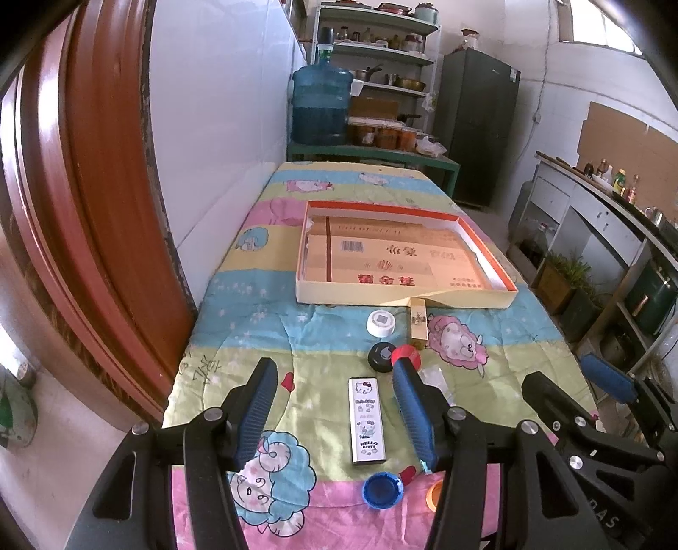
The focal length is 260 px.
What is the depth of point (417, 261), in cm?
36.9
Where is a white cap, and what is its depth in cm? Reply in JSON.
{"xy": [381, 323], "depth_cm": 26.6}
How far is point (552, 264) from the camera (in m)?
1.038
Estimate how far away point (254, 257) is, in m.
0.352
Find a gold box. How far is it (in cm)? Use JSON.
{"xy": [418, 322], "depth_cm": 26.5}
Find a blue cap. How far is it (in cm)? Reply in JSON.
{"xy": [382, 489], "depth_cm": 15.1}
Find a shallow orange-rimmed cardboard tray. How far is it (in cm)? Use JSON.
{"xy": [504, 298], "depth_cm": 30.1}
